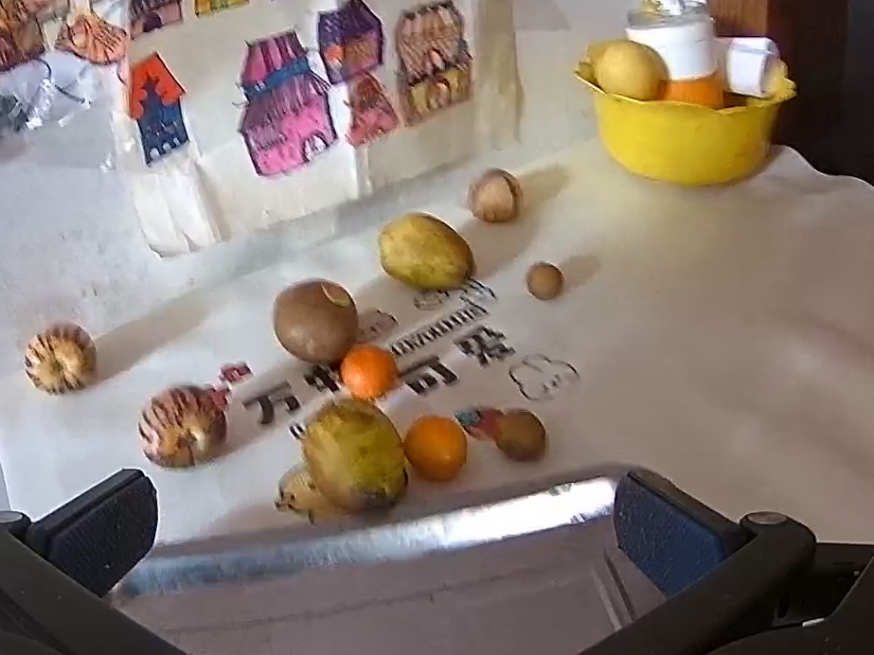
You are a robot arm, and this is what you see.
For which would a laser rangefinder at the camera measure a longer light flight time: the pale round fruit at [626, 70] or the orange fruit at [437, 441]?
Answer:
the pale round fruit
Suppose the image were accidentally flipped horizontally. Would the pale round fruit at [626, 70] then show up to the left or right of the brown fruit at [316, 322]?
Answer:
left
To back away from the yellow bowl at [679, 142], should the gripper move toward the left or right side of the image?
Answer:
left
